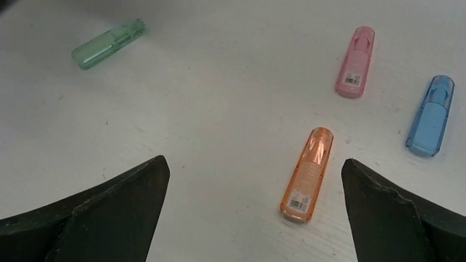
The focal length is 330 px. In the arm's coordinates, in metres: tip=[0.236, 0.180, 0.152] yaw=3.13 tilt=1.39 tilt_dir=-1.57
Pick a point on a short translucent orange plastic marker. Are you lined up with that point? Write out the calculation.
Short translucent orange plastic marker: pixel (298, 202)
Spot straight below the gripper: (275, 229)
Error right in the image ≈ 0.019 m
Error up in the image ≈ 0.017 m
Image right, in the arm's axes = (cos(yaw), sin(yaw)) = (cos(3.13), sin(3.13)) = (-1.000, 0.012)
Image up, in the arm's axes = (-sin(yaw), cos(yaw)) = (-0.012, -1.000)
Move = error right × image right + error up × image up = 0.019 × (-1.000, 0.012) + 0.017 × (-0.012, -1.000) = (-0.019, -0.017) m
Goal = tip + move = (0.236, 0.180) + (-0.019, -0.017) = (0.217, 0.163) m
Distance to move = √((-0.019)² + (-0.017)²) = 0.025 m
Lined up (within 0.02 m)? 0.025 ≥ 0.02, so no
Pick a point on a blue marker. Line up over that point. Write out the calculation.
Blue marker: pixel (424, 140)
Spot straight below the gripper: (275, 229)
Error right in the image ≈ 0.129 m
Error up in the image ≈ 0.070 m
Image right, in the arm's axes = (cos(yaw), sin(yaw)) = (cos(3.13), sin(3.13)) = (-1.000, 0.012)
Image up, in the arm's axes = (-sin(yaw), cos(yaw)) = (-0.012, -1.000)
Move = error right × image right + error up × image up = 0.129 × (-1.000, 0.012) + 0.070 × (-0.012, -1.000) = (-0.130, -0.068) m
Goal = tip + move = (0.236, 0.180) + (-0.130, -0.068) = (0.106, 0.112) m
Distance to move = √((-0.130)² + (-0.068)²) = 0.147 m
Lined up to begin with (within 0.02 m)? 0.147 ≥ 0.02, so no
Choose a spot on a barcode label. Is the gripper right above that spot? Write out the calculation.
Barcode label: pixel (352, 79)
Spot straight below the gripper: (275, 229)
Error right in the image ≈ 0.075 m
Error up in the image ≈ 0.135 m
Image right, in the arm's axes = (cos(yaw), sin(yaw)) = (cos(3.13), sin(3.13)) = (-1.000, 0.012)
Image up, in the arm's axes = (-sin(yaw), cos(yaw)) = (-0.012, -1.000)
Move = error right × image right + error up × image up = 0.075 × (-1.000, 0.012) + 0.135 × (-0.012, -1.000) = (-0.077, -0.134) m
Goal = tip + move = (0.236, 0.180) + (-0.077, -0.134) = (0.159, 0.046) m
Distance to move = √((-0.077)² + (-0.134)²) = 0.155 m
Lined up (within 0.02 m)? 0.155 ≥ 0.02, so no
